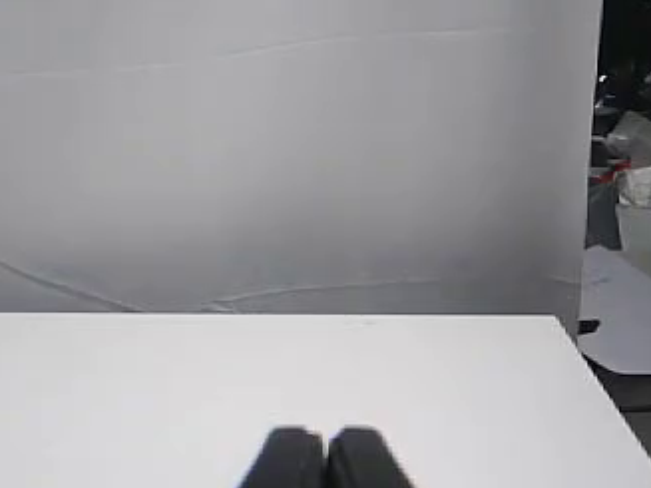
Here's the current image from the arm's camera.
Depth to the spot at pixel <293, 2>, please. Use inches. 30.0 inches
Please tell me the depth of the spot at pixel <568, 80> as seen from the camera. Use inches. 30.6 inches
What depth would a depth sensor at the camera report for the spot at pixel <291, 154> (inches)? 31.3 inches
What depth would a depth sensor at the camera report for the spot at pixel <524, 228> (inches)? 32.1 inches
